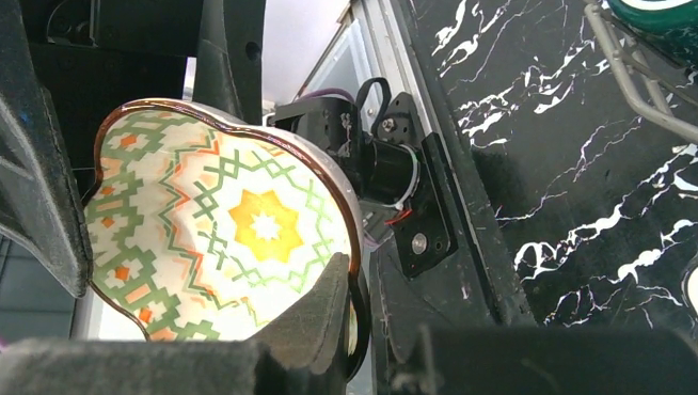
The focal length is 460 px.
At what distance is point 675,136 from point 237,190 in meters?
0.259

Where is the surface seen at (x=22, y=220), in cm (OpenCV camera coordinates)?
(-10.3, 0.7, 15.0)

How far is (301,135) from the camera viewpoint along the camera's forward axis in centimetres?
39.7

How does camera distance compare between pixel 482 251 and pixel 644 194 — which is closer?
pixel 644 194

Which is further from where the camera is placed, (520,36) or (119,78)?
(520,36)

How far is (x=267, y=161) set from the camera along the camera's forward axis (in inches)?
5.61

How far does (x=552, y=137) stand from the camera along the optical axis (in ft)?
1.110

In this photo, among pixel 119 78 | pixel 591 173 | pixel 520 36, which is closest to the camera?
pixel 119 78

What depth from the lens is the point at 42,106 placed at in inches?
5.28

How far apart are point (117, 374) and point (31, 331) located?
222.6 centimetres

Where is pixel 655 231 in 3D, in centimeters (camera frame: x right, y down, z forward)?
(18.2, 2.0, 26.5)

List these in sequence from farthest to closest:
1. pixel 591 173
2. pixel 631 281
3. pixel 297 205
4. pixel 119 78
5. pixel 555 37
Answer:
1. pixel 555 37
2. pixel 591 173
3. pixel 631 281
4. pixel 119 78
5. pixel 297 205

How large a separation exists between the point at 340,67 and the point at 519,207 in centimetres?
39.6

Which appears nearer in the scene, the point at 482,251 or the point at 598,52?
the point at 598,52

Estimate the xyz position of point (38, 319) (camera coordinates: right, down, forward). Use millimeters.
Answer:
(-1220, 482, 1858)

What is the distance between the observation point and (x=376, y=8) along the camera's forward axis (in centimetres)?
60.9

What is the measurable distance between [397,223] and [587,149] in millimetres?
206

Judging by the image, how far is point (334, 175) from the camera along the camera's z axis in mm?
135

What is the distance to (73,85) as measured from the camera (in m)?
0.172

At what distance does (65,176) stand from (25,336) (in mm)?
2110

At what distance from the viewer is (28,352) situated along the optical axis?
0.035 meters

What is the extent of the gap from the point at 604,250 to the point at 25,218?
30.3 cm

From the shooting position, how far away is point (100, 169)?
14.9 centimetres
